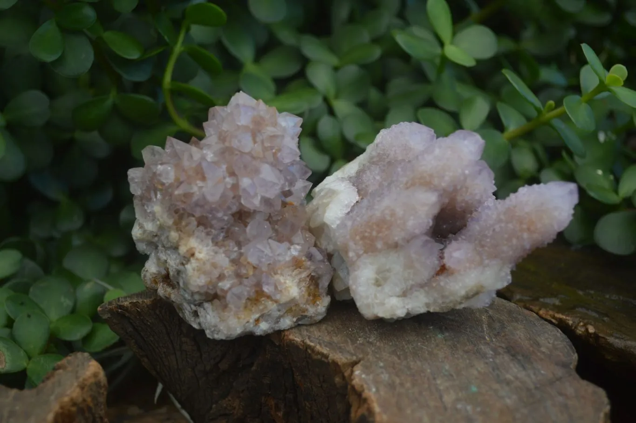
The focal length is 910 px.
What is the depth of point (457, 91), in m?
0.38
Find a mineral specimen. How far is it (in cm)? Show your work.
Position in the image: (428, 224)
Edges: (313, 231), (571, 214)
Size in pixels = √((571 − 313)² + (231 − 214)²) = 259 px
Actual size ≈ 8.0 cm
Distance from the camera = focal length × actual size ÷ size in pixels = 910 × 8.0 ÷ 259 = 28.1 cm
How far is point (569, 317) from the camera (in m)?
0.32
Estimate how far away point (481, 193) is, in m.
0.28
